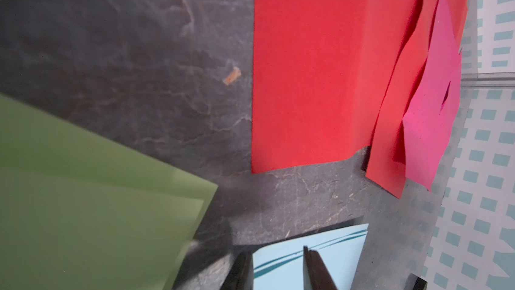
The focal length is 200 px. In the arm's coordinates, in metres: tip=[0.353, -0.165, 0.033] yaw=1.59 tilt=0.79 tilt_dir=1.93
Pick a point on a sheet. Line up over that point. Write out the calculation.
Sheet: pixel (431, 113)
Where the gripper would land: (252, 245)
Gap right in the image ≈ 0.306 m
Gap up in the image ≈ 0.050 m
Image right, in the arm's axes = (cos(yaw), sin(yaw)) = (cos(1.59), sin(1.59)) = (-0.019, 1.000)
Image up, in the arm's axes = (-sin(yaw), cos(yaw)) = (-1.000, -0.019)
Move = gap right × image right + gap up × image up = 0.306 × (-0.019, 1.000) + 0.050 × (-1.000, -0.019) = (-0.056, 0.305) m
Target = tip + move = (0.353, -0.165) + (-0.056, 0.305) = (0.297, 0.140) m
Distance to move = √((-0.056)² + 0.305²) = 0.310 m
Lined up to begin with (within 0.02 m)? 0.310 ≥ 0.02, so no
